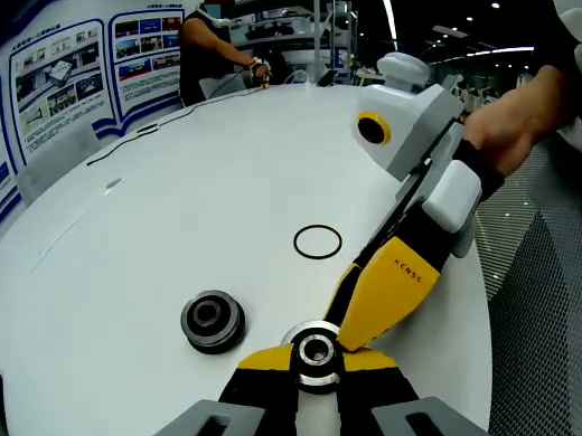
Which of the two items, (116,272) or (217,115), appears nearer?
(116,272)

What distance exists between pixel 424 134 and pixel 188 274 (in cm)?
21.2

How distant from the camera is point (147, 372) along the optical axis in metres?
0.118

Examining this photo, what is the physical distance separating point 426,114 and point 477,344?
0.163 metres

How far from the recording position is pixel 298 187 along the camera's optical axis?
29.4cm

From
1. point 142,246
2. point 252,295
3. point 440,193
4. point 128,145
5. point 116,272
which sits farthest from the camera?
point 128,145

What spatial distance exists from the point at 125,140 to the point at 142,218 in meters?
0.726

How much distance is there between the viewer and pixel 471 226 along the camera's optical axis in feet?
0.337

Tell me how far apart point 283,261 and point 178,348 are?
11.1 cm

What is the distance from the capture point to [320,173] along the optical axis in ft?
1.048

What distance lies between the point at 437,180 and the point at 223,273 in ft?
0.559

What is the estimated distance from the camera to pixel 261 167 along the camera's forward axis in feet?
1.145

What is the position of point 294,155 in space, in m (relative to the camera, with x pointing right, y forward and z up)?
(0.005, 0.376, 0.101)

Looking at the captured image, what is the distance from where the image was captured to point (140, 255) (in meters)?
0.215

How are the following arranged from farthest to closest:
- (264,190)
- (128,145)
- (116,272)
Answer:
1. (128,145)
2. (264,190)
3. (116,272)

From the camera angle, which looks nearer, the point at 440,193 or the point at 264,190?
the point at 440,193

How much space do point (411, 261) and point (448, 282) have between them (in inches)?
4.34

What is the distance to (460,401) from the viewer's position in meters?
0.084

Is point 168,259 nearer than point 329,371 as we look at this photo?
No

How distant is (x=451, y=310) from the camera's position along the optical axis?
14.0 cm

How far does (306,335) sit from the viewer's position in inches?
4.80

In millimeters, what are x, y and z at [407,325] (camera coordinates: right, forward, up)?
(81, 138, -74)

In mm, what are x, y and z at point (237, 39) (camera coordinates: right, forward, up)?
(-623, 2013, 1965)
